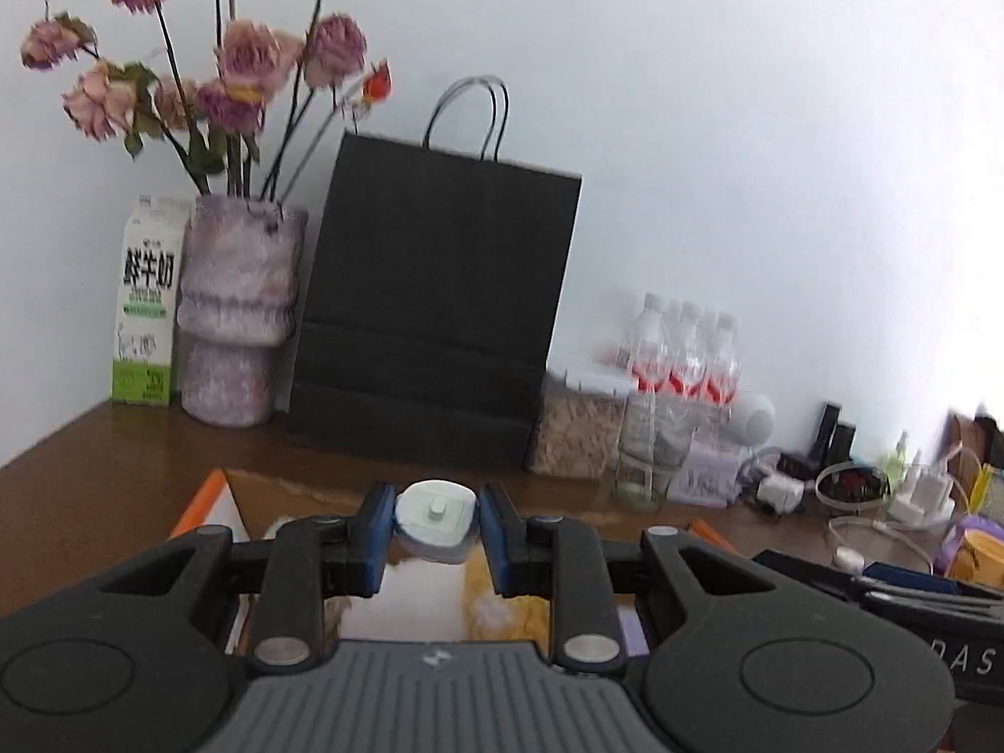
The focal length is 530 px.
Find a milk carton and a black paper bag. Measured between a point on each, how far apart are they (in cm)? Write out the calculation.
Milk carton: pixel (149, 261), depth ≈ 50.4 cm
Black paper bag: pixel (440, 254), depth ≈ 51.7 cm
Gap in the image plane ≈ 31.4 cm
Depth gap = 51.7 − 50.4 = 1.3 cm
Total distance = √(gap in the image plane² + depth gap²) = √(31.4² + 1.3²) = 31.4 cm
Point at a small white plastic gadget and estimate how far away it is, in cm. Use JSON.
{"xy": [436, 513], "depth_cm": 14.1}
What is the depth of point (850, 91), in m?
0.600
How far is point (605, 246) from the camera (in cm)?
63.2
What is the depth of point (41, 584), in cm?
23.0
